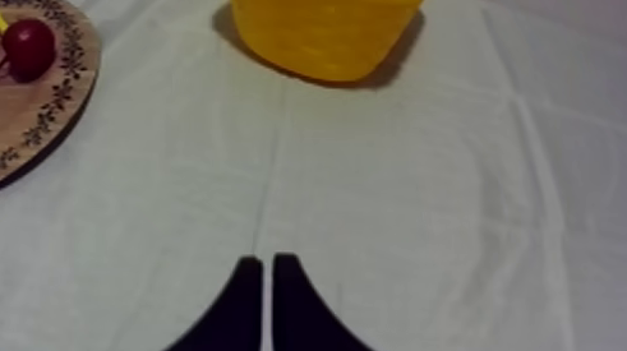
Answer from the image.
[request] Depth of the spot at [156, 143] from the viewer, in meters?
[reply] 0.346 m
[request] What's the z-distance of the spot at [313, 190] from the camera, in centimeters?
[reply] 34.5 cm
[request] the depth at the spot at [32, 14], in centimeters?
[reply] 41.2 cm
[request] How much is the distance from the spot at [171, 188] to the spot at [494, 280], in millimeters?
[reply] 228 mm
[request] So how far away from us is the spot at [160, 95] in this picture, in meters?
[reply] 0.381 m
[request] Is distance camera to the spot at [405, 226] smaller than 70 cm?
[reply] yes
